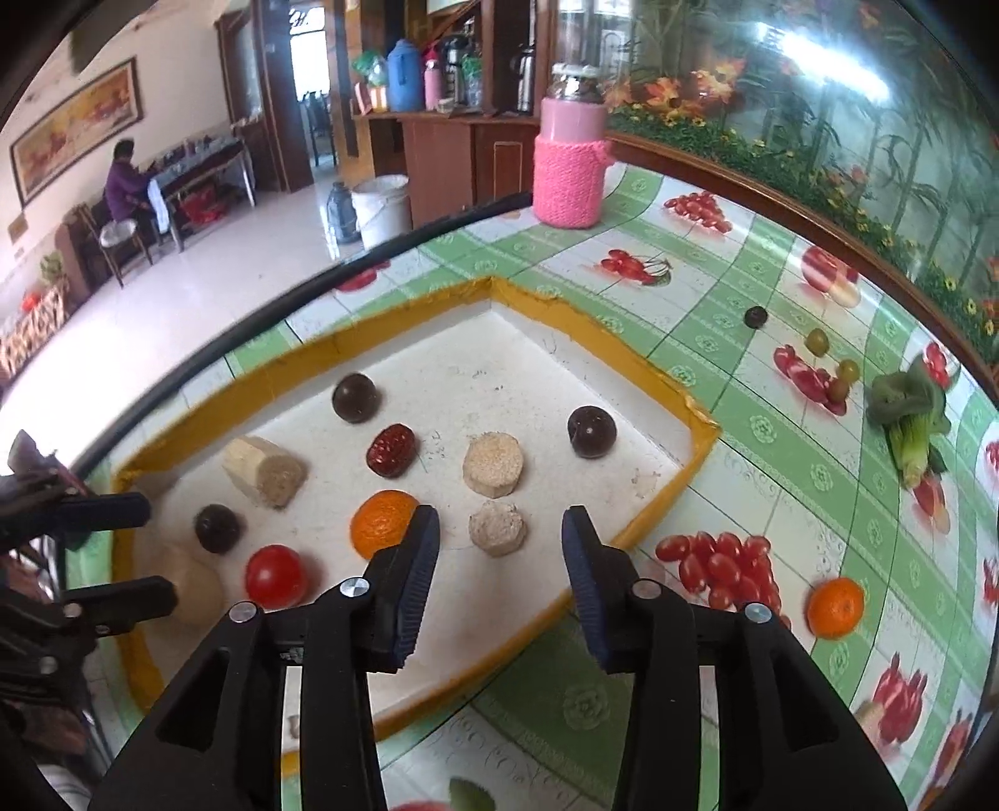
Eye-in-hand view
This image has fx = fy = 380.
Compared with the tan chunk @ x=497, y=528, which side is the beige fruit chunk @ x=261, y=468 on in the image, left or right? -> Left.
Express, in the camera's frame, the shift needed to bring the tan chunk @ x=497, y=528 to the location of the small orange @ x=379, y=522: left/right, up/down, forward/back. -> 4.9 cm to the left, 0.4 cm up, 1.1 cm back.
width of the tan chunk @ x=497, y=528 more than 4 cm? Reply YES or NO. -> NO.
